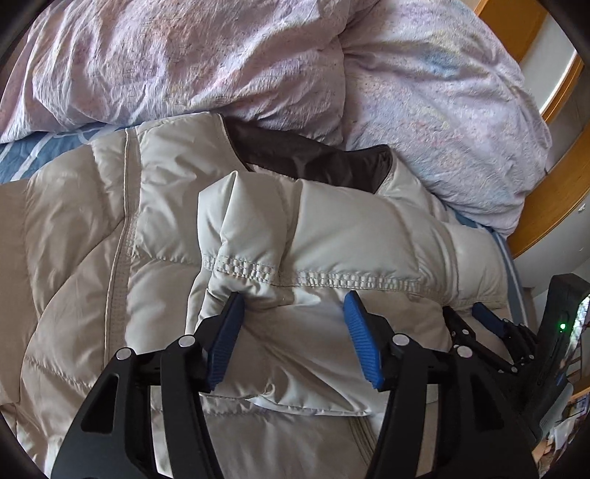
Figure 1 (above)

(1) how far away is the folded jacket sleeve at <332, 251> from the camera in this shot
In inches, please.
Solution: I'd estimate 5 inches.
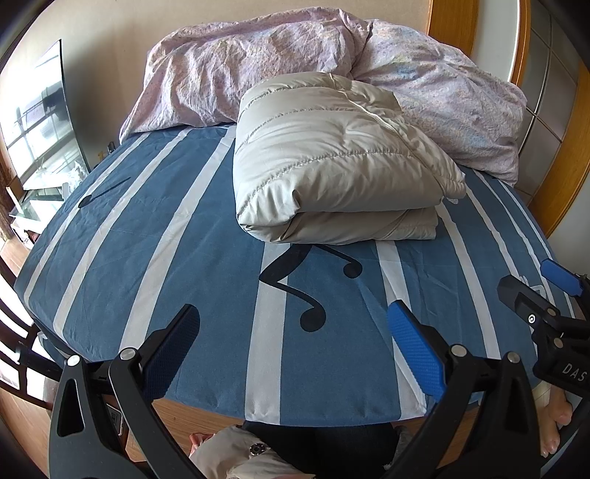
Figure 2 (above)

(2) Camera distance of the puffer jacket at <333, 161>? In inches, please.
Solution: That's 7 inches.
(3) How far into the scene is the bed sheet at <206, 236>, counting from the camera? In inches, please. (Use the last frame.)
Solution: Roughly 10 inches from the viewpoint.
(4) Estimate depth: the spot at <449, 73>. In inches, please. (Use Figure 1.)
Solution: 7 inches, roughly.
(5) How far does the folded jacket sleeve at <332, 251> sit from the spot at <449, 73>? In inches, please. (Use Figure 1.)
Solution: About 12 inches.
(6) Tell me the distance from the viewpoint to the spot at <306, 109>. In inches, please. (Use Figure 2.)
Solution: I'd say 9 inches.
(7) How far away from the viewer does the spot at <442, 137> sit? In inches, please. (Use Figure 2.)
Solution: The spot at <442, 137> sits about 17 inches away.
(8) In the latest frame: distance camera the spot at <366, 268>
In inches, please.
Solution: Approximately 9 inches.
